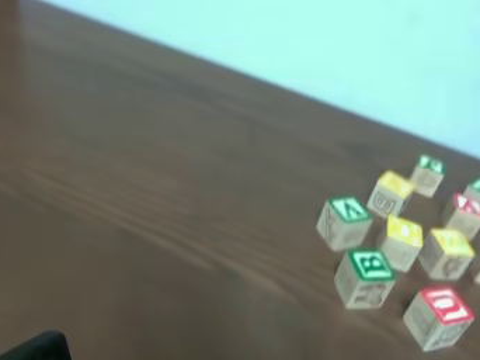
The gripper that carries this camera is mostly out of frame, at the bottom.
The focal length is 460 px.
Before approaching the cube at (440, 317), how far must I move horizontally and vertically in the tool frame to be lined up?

Move 9.8 cm right and 13.1 cm down.

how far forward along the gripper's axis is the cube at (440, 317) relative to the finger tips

Roughly 16.5 cm.

